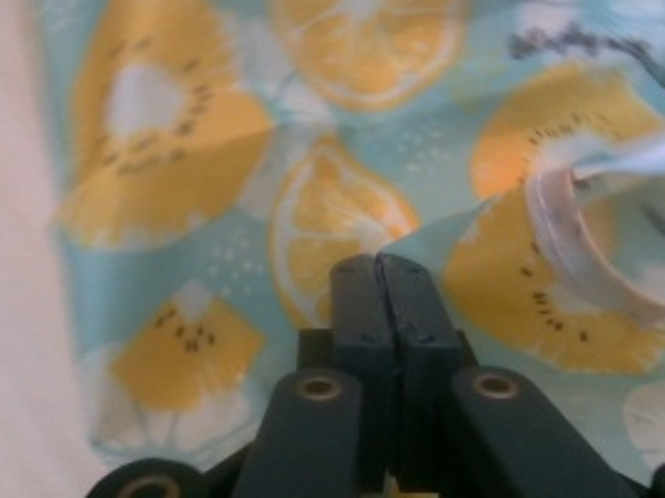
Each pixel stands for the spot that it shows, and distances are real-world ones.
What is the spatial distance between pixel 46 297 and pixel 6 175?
47mm

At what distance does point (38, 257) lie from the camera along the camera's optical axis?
0.399ft

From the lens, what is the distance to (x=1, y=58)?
0.517 ft

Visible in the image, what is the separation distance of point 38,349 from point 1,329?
0.63 inches

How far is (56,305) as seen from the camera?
0.360 feet

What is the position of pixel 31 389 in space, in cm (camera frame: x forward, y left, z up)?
(11.9, 6.7, -3.2)

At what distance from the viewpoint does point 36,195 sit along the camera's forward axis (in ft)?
0.42

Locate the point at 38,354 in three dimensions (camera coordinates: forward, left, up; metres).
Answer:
(0.116, 0.064, -0.023)

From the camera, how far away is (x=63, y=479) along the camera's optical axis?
0.342ft

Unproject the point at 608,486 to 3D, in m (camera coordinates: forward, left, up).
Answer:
(0.053, -0.027, -0.023)

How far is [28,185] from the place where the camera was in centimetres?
13.0

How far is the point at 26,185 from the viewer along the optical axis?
0.13 metres

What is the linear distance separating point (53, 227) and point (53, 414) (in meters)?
0.04

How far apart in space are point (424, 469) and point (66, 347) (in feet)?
0.23

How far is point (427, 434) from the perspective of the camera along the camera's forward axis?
0.253ft

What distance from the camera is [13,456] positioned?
11.3 cm
